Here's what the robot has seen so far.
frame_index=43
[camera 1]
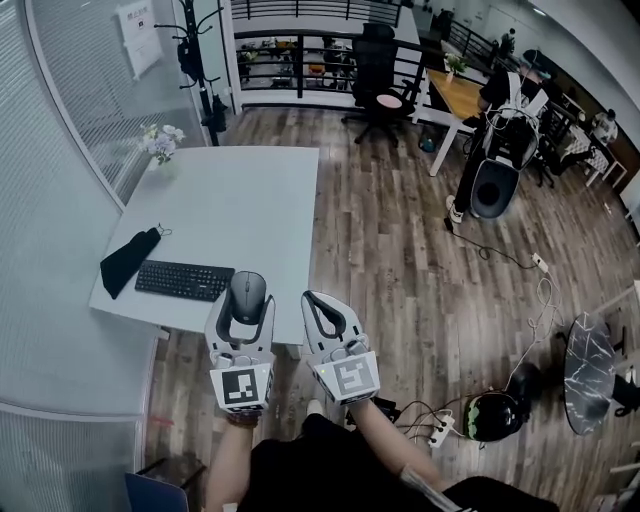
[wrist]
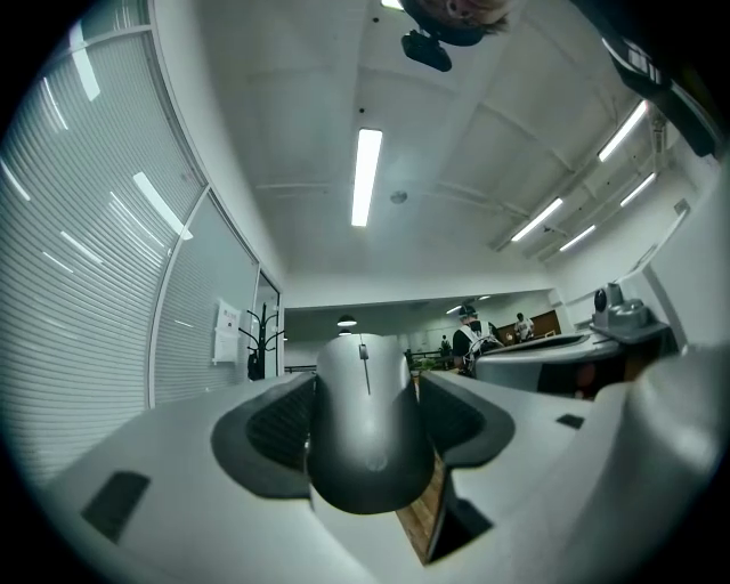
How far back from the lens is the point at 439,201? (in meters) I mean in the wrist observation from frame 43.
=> 2.82 meters
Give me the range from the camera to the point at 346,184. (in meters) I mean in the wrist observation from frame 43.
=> 2.35 meters
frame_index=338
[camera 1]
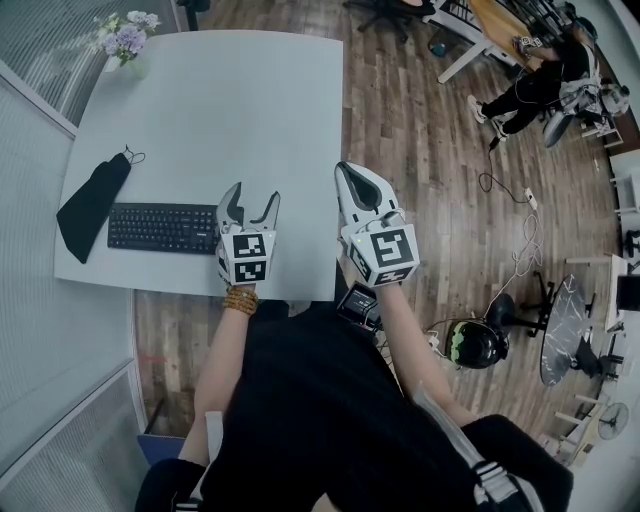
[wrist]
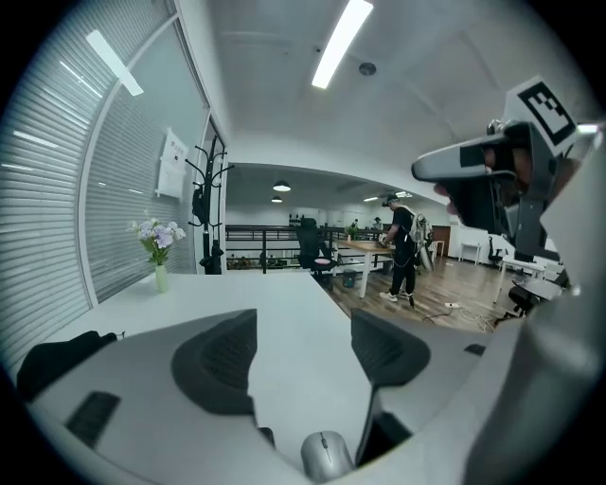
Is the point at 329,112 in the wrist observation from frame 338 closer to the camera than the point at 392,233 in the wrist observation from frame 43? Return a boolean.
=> True
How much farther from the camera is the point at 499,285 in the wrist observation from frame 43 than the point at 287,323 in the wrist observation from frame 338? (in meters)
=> 3.25 meters
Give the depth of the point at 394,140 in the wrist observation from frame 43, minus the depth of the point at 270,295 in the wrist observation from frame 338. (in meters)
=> 1.22 meters
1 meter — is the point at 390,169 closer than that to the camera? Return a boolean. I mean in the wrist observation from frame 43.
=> False
